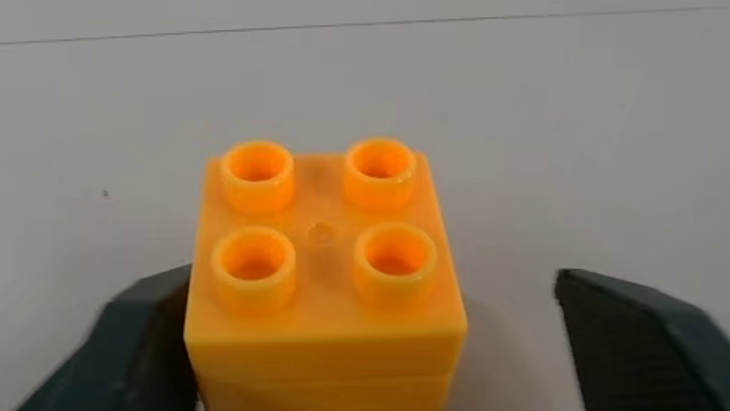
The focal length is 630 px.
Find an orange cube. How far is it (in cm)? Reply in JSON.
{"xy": [326, 318], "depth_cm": 7.3}
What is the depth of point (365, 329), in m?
0.072
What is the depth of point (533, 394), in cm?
10.0
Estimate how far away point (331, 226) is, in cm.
8.4
